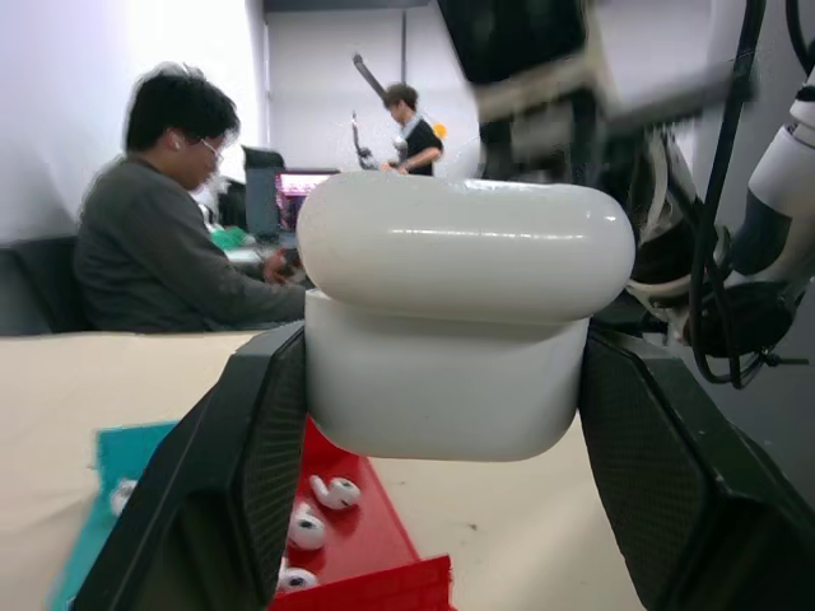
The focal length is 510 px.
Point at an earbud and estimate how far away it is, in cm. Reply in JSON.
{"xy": [340, 495], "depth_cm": 28.5}
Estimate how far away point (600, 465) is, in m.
0.09
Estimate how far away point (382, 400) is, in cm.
8.8
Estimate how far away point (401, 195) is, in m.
0.08
